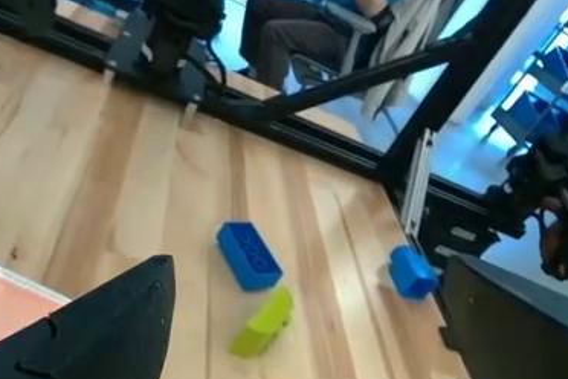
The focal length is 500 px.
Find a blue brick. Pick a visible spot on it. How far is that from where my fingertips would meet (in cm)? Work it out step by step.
Where the fingertips would meet: at (319, 278), depth ≈ 11.0 cm
Blue brick: at (248, 255), depth ≈ 43.5 cm
Forward = object depth - fingertip depth = 43.5 - 11.0 = 32.5 cm
Right of the fingertips ≈ -3.2 cm
Down from the fingertips ≈ 3.7 cm
Straight-line distance = √(forward² + right² + down²) = √(32.5² + (-3.2)² + 3.7²) = 32.9 cm
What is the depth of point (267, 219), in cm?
52.9
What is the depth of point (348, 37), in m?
2.20
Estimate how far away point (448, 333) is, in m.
0.51
